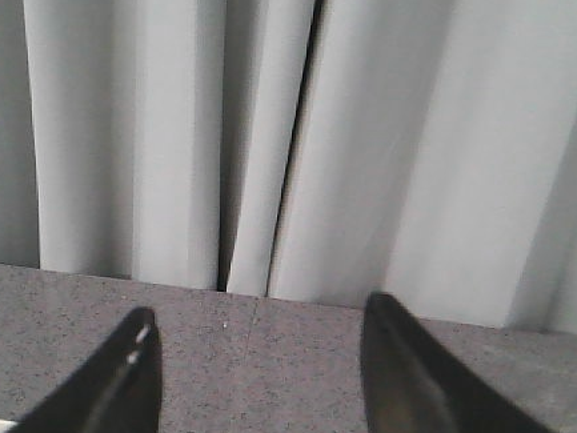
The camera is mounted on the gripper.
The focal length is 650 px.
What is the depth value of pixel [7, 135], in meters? about 0.645m
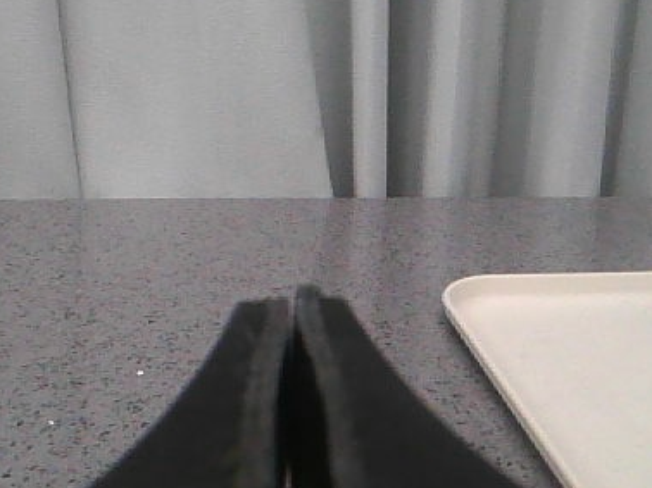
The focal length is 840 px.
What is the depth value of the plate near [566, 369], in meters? about 0.390m
